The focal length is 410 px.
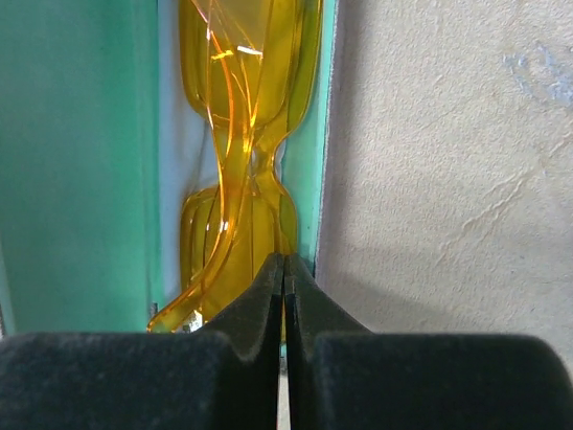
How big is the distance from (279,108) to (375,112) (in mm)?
32

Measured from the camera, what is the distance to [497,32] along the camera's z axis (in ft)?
0.406

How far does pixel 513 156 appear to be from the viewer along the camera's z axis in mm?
130

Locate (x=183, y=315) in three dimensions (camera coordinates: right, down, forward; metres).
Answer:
(-0.039, 0.038, 0.155)

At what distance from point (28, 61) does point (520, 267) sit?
6.30 inches

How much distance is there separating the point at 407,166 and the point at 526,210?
4.1cm

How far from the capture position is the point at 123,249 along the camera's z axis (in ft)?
0.479

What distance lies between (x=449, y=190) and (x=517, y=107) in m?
0.033

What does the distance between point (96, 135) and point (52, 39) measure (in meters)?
0.030

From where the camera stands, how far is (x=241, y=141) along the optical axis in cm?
14.0

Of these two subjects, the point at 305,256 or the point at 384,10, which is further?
the point at 305,256

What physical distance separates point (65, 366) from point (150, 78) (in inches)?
4.93

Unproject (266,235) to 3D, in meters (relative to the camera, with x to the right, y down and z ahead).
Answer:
(-0.007, 0.008, 0.148)

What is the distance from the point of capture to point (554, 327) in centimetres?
13.9

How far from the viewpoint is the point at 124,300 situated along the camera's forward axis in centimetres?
15.0

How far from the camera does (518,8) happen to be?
121 millimetres

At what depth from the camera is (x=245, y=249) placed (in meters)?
0.149

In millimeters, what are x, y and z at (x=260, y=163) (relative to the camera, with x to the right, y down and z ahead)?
(-9, -18, 142)

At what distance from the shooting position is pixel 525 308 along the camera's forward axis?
0.460ft
